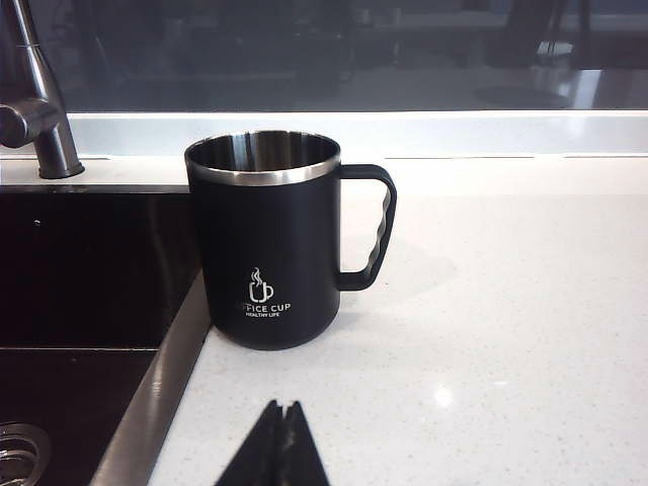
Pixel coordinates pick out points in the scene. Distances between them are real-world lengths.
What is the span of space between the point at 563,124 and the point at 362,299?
42.9 cm

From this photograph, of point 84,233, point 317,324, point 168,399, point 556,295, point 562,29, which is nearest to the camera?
point 168,399

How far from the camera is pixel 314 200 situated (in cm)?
23.1

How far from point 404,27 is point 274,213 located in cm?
42.5

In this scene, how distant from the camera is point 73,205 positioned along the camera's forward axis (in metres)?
0.47

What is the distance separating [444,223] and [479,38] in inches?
10.92

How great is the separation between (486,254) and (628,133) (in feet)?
1.22

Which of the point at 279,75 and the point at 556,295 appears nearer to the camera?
the point at 556,295

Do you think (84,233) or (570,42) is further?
(570,42)

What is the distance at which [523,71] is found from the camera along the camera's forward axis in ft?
1.89

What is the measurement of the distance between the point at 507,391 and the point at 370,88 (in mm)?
441

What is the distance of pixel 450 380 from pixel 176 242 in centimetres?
34.2

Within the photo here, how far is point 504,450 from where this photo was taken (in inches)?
8.16

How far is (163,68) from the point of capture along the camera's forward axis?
22.51 inches

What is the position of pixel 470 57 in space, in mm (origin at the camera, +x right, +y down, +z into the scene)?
(172, -226, 568)

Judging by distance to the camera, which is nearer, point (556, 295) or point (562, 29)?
point (556, 295)

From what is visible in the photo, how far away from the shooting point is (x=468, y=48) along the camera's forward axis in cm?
56.3

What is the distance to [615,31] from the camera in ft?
1.82

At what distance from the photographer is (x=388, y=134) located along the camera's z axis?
589 millimetres

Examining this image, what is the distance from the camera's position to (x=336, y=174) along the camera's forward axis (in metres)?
0.24

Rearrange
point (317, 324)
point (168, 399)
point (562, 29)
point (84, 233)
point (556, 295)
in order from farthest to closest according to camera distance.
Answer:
point (562, 29) → point (84, 233) → point (556, 295) → point (317, 324) → point (168, 399)

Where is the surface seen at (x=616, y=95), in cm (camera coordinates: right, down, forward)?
(36.5, -18.6, 58.9)

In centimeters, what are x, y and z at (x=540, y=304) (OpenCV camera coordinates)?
(14.0, 4.2, 30.7)
